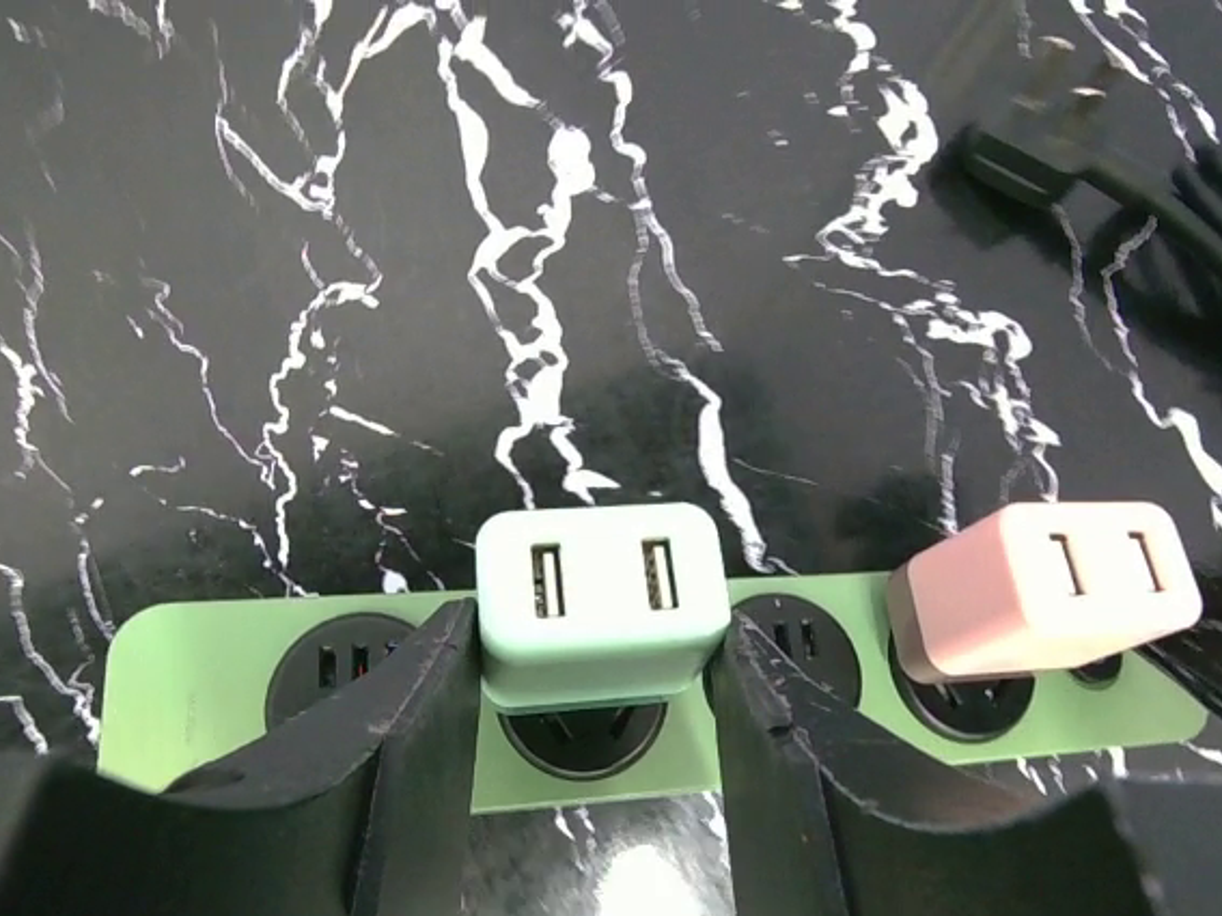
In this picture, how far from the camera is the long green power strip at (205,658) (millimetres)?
168 mm
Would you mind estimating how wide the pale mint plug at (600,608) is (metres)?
0.04 m
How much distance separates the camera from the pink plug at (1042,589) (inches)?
6 in
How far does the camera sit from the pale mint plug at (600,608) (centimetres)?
13 cm
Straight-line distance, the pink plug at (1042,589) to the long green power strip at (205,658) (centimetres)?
16 cm
